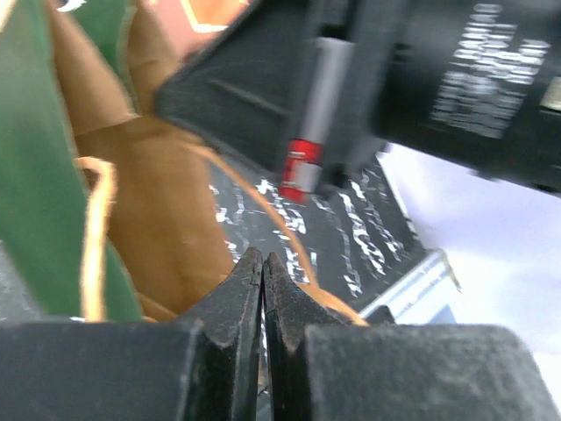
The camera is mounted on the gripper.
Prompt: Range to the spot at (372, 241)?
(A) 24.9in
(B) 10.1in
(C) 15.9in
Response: A

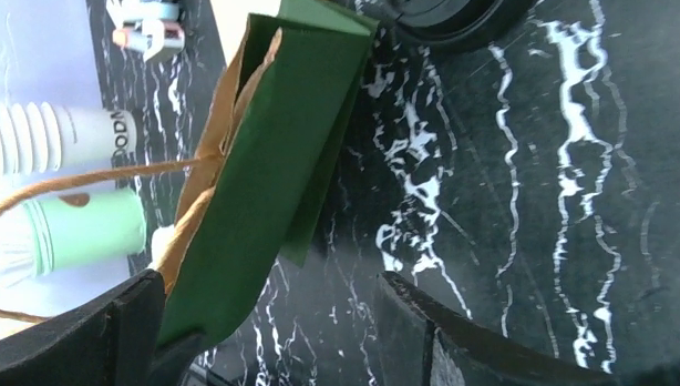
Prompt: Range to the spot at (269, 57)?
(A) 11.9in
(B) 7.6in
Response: B

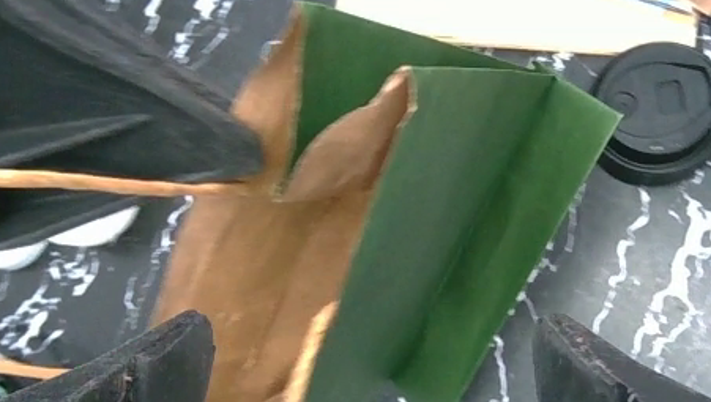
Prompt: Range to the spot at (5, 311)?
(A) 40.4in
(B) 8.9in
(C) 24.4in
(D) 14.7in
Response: C

